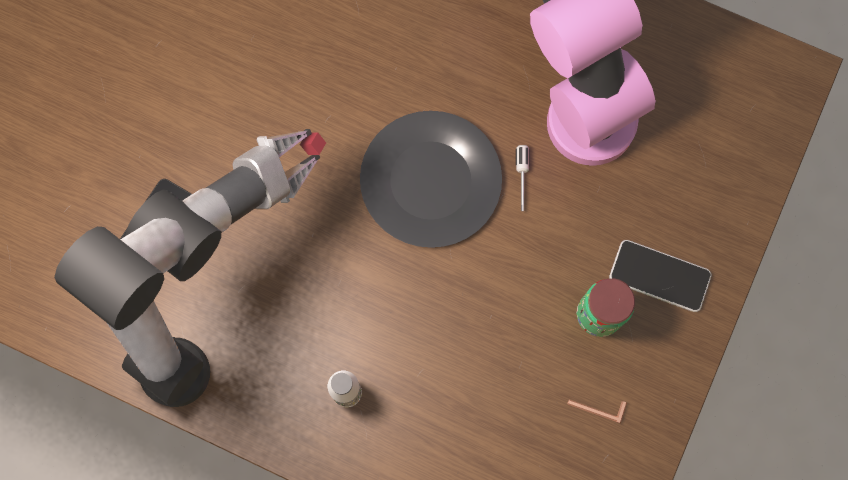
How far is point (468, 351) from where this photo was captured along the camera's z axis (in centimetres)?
174.2

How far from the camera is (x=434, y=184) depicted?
70.77 inches

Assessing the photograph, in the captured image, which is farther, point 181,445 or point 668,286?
point 181,445

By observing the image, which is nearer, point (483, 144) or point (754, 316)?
point (483, 144)

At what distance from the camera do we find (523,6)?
187.2 centimetres

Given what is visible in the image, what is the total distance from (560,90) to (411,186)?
28.6 cm

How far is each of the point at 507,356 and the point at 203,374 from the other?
458mm

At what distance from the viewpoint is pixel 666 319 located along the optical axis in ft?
5.76

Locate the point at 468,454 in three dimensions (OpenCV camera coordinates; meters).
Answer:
(0.067, 0.321, 1.707)

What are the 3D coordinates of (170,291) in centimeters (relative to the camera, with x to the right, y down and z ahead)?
(-39.2, 8.0, 176.0)

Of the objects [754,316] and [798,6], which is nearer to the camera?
[754,316]

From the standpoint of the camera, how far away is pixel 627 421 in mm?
1719

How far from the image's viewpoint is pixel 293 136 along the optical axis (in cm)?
152.9

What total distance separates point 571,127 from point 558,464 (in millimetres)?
507

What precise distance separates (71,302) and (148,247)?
548 millimetres

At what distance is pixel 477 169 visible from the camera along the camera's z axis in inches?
70.84

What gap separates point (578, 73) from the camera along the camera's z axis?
5.355 ft
